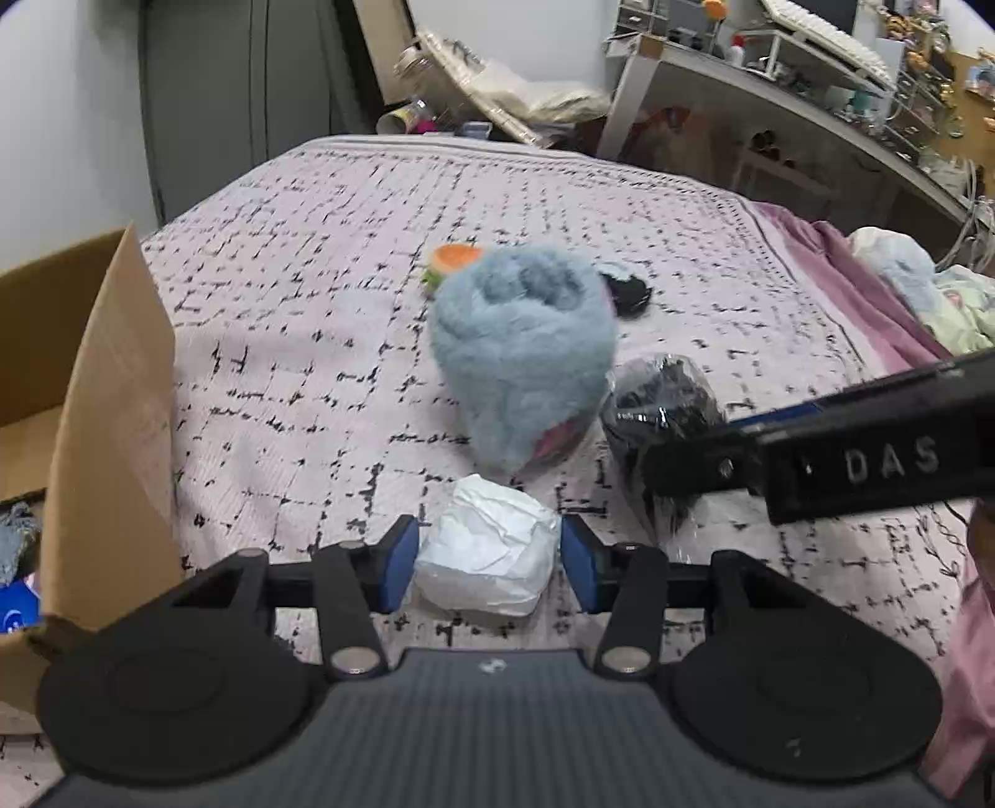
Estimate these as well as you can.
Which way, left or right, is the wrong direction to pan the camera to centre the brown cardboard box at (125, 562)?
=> right
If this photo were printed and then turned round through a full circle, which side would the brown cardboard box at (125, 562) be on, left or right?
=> left
